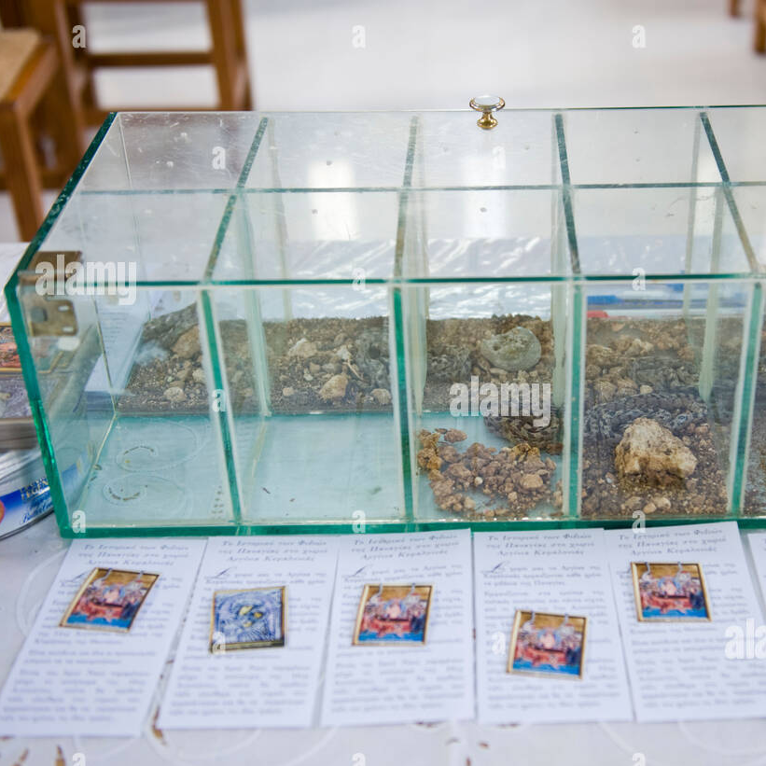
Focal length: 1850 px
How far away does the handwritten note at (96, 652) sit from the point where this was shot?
1.16 metres
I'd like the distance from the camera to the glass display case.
1.28 metres
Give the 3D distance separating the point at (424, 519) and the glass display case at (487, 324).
0.14 metres
